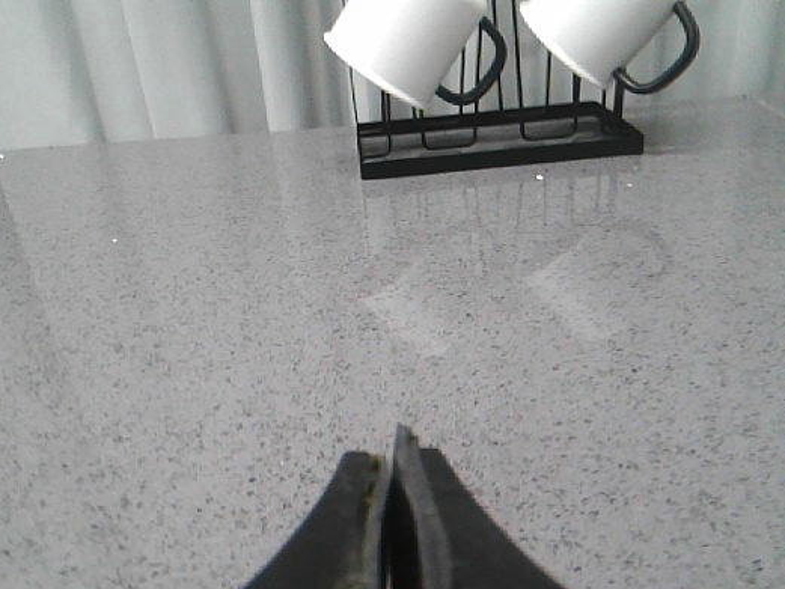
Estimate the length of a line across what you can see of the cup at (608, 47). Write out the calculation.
Actual size ≈ 10.2 cm
Edge pixels: (547, 47), (698, 47)
Size in pixels = 698 - 547 = 151 px
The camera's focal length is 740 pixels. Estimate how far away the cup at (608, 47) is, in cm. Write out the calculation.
Depth = focal length · actual size / size in pixels = 740 · 10.2 / 151 = 50.0 cm
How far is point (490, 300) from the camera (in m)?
0.390
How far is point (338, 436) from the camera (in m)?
0.296
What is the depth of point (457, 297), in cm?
39.4
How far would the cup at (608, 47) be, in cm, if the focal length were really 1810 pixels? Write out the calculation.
Depth = focal length · actual size / size in pixels = 1810 · 10.2 / 151 = 122.3 cm
